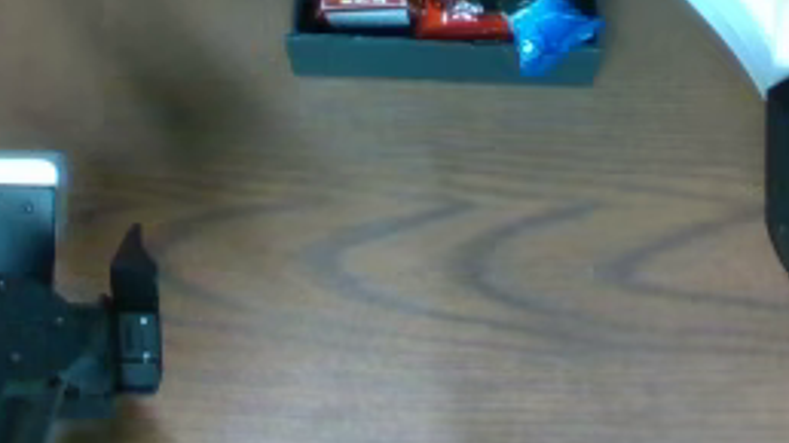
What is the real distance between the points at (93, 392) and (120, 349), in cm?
2.4
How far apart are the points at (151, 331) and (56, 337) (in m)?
0.131
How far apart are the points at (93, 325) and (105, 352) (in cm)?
1.6
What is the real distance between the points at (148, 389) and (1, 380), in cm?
18.0
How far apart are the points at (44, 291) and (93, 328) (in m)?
0.089
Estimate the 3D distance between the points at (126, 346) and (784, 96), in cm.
33.0
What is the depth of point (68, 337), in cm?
52.0
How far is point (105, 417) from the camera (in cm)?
64.5
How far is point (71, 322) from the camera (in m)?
0.528
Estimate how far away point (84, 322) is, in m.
0.618
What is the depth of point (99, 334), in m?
0.621
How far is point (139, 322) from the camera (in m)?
0.644
